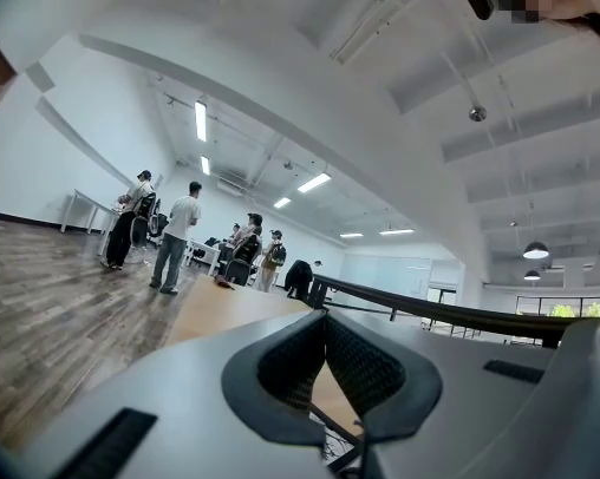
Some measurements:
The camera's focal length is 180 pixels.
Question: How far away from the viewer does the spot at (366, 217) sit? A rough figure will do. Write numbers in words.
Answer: Nineteen feet.

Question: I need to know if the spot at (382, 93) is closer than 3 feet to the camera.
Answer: No.

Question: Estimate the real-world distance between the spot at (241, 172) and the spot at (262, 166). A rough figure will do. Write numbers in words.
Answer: Four feet.

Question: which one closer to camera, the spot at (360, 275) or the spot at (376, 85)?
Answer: The spot at (376, 85).

